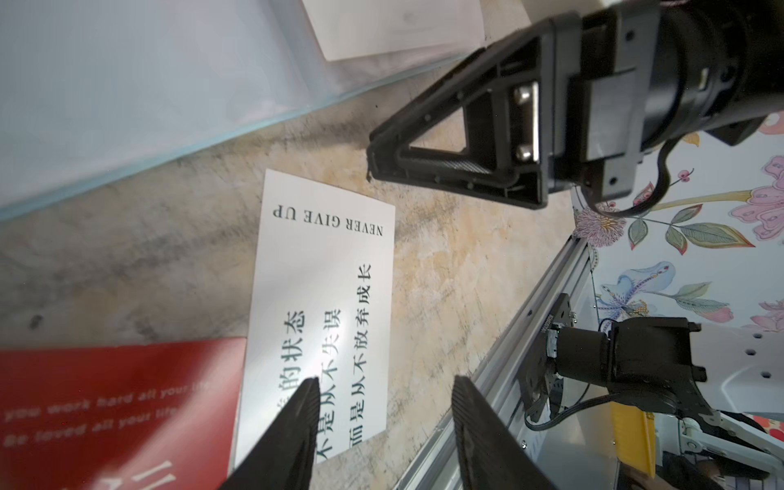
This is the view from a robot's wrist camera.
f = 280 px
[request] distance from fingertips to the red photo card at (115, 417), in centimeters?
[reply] 9.9 centimeters.
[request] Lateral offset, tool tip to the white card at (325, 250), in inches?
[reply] Left: 1.5 inches.
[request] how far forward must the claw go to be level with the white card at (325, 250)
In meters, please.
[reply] 0.078 meters.
